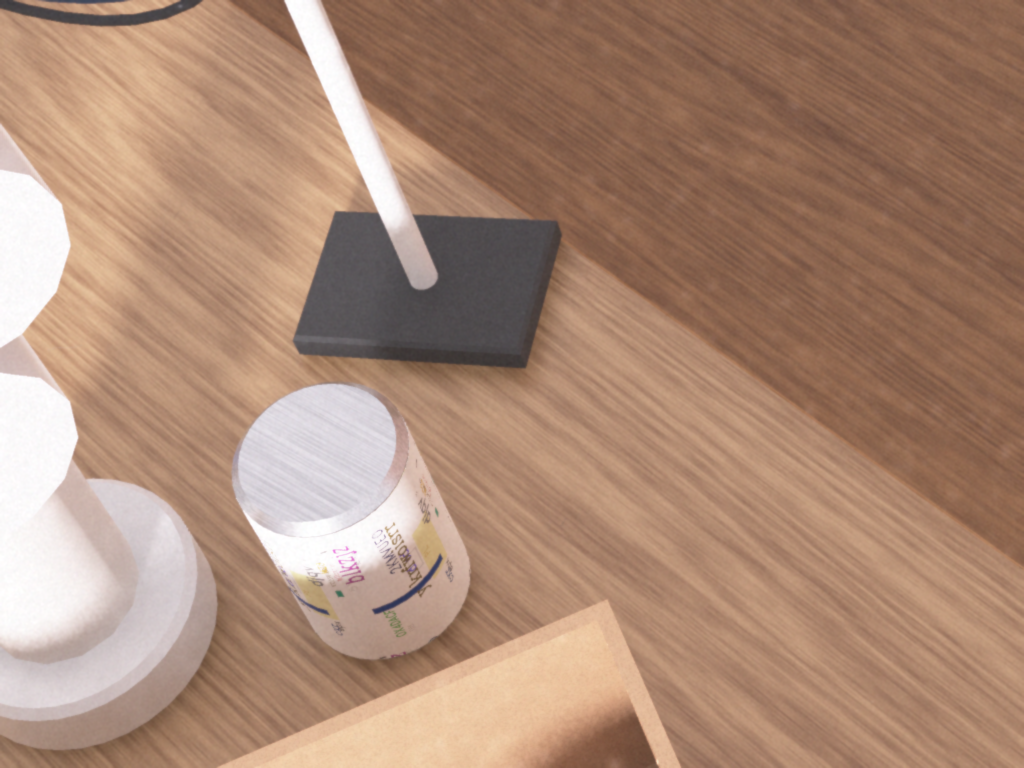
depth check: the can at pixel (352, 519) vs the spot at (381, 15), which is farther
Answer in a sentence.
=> It's the spot at (381, 15).
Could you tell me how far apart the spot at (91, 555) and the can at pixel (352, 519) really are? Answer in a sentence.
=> I'd say 0.12 m.
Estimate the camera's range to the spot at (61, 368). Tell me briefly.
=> 1.28 m.
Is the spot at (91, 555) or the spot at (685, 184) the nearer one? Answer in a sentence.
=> It looks like the spot at (91, 555) is nearer.
